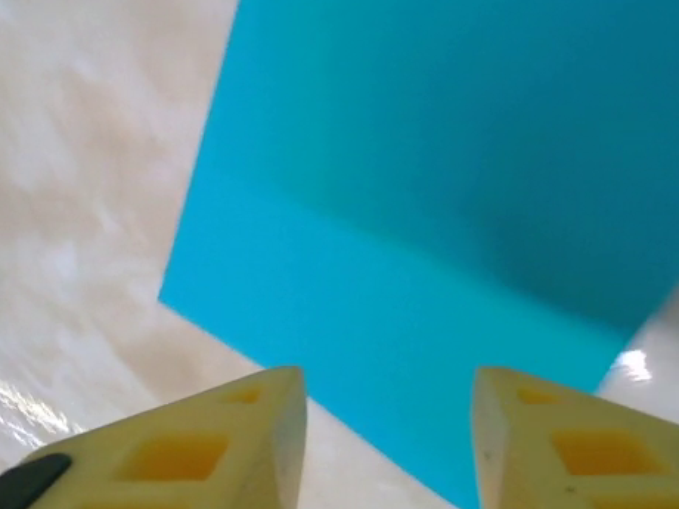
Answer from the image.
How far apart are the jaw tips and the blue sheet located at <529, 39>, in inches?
Approx. 2.5 in.
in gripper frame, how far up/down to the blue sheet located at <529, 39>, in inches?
Up: 2.0 in.
